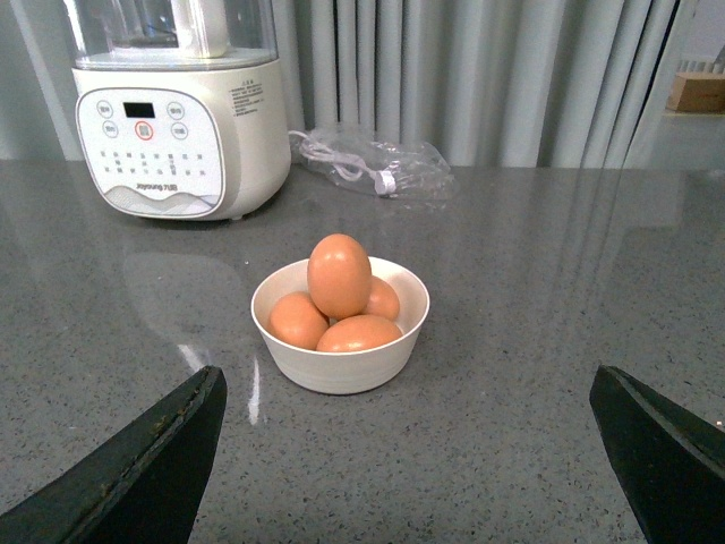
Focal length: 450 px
Input: Please check if the fingers are aligned to the egg @ column 338, row 275 within 0.047 meters. (yes/no)
Output: no
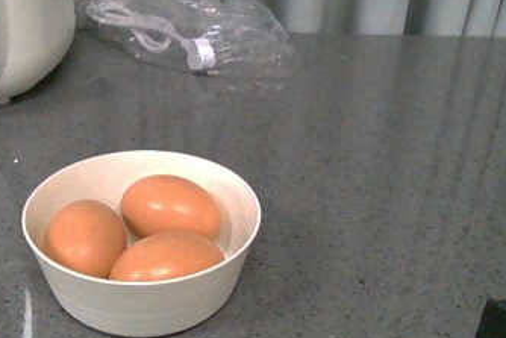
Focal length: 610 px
Input: Please check if the fingers are aligned to the white bowl @ column 140, row 288 within 0.04 meters. (yes/no)
Output: no
